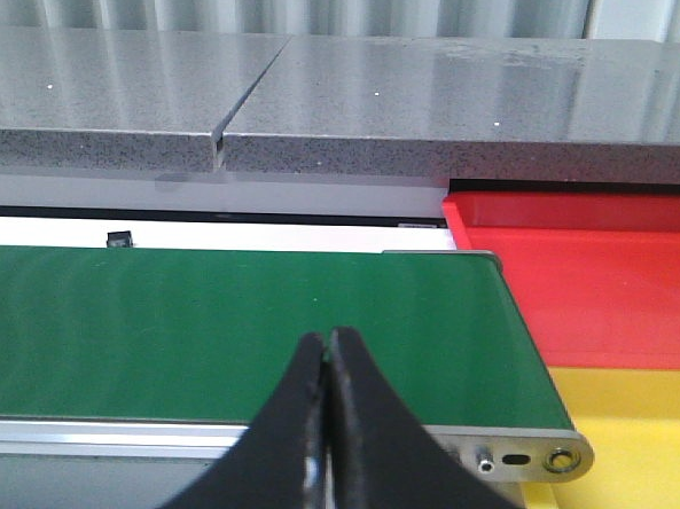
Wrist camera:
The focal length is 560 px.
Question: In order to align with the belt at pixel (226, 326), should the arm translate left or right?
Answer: left

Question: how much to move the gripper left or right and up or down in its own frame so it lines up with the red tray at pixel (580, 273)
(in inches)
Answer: right 8.4 and down 5.6

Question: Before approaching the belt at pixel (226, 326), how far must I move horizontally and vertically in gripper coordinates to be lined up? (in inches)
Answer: left 2.3 and down 3.6

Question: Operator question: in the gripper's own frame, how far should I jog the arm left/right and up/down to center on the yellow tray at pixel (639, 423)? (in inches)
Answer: right 7.0 and down 6.2

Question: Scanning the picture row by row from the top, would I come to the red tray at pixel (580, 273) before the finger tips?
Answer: Yes.

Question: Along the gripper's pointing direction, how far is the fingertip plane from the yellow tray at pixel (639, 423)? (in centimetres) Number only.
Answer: 17.3

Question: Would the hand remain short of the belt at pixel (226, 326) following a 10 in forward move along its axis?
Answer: No.

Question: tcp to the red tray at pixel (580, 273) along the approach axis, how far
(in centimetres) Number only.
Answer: 34.2

